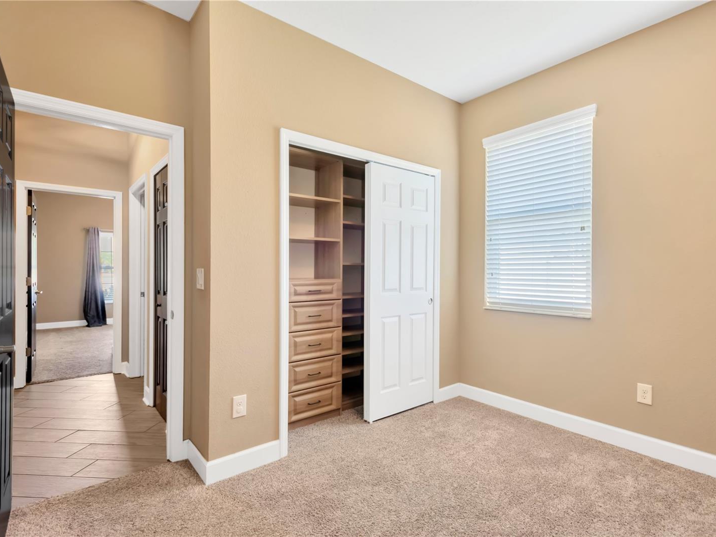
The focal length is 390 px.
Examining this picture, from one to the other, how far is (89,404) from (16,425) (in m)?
0.54

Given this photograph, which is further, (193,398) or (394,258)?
(394,258)

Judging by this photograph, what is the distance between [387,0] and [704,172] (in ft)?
7.04

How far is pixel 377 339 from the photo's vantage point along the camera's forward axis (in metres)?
3.08

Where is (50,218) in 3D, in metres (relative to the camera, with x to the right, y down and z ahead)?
(-6.14, -1.01, 7.98)

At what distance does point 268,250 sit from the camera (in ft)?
8.10

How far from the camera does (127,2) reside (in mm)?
2269

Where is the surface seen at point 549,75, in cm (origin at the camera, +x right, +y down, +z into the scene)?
(150, -151, 297)

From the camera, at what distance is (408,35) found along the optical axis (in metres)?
2.62

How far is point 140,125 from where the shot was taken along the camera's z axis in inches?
91.3

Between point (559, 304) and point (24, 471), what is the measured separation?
369 centimetres

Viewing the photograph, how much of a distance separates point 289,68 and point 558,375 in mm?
2945

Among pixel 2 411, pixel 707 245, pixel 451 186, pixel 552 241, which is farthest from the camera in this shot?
pixel 451 186

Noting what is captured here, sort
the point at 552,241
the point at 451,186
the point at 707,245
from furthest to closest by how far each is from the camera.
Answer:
the point at 451,186, the point at 552,241, the point at 707,245

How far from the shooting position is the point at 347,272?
4.00 metres

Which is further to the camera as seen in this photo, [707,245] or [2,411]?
[707,245]

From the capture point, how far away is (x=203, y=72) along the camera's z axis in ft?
7.57

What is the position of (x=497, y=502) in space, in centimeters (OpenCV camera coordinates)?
(73, 122, 198)

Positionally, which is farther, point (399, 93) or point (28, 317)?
point (28, 317)

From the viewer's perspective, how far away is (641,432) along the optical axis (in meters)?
2.49

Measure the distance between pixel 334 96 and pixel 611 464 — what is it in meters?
3.04

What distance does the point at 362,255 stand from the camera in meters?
3.88

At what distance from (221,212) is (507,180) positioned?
2.35m
